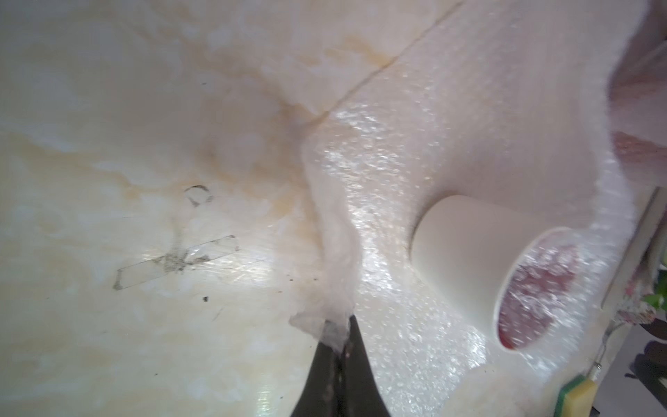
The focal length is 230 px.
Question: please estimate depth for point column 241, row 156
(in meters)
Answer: Point column 241, row 156 sits about 0.141 m away.

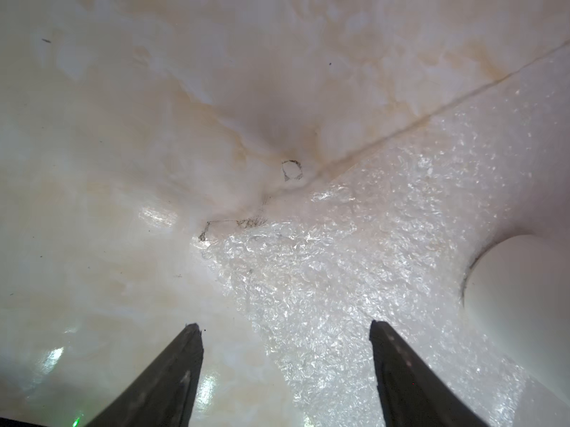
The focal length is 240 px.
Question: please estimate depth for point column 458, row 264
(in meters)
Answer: Point column 458, row 264 sits about 0.188 m away.

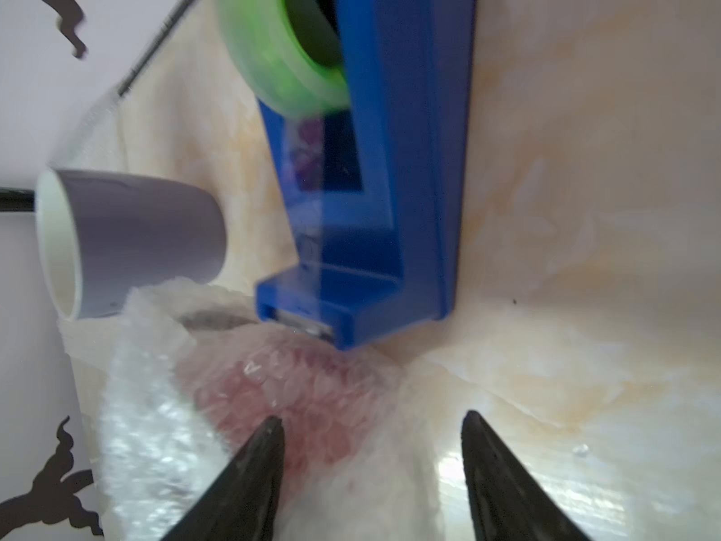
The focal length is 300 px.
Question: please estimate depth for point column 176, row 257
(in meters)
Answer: Point column 176, row 257 sits about 0.209 m away.

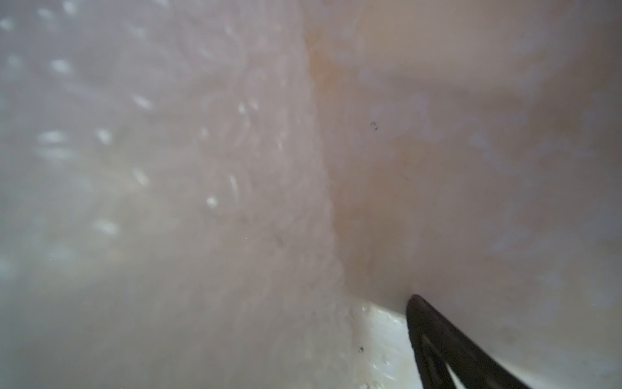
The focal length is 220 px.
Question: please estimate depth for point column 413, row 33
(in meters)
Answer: Point column 413, row 33 sits about 0.081 m away.

